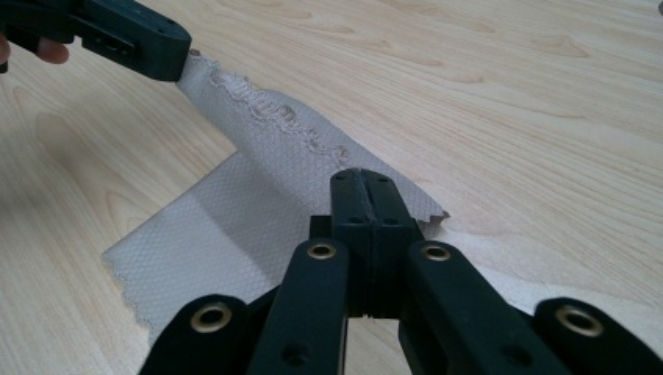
quick q: the spot at pixel <646, 288> under 0.092m from the cam? Return a boolean.
False
quick q: the spot at pixel <64, 21> under 0.063m from the cam? Return a boolean.
False
quick q: the spot at pixel <455, 24> under 0.6m from the cam? Return a boolean.
True
quick q: the spot at pixel <588, 27> under 0.2m from the cam? Return a boolean.
False
